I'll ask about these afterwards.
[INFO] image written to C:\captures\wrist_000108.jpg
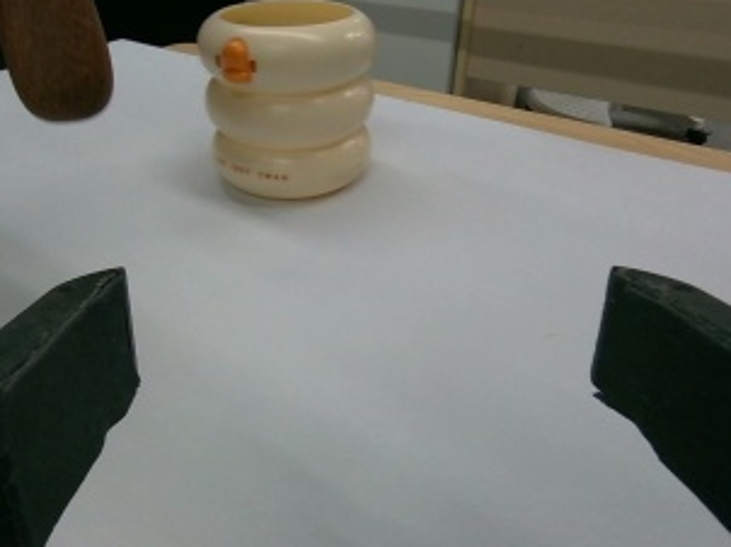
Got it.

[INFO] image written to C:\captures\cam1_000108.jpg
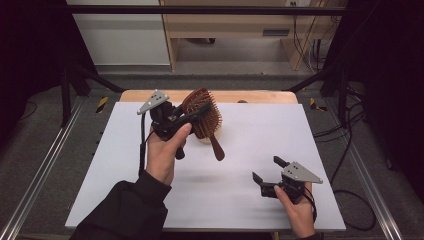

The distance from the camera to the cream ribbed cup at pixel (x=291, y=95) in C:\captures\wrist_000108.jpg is 28.8 centimetres.
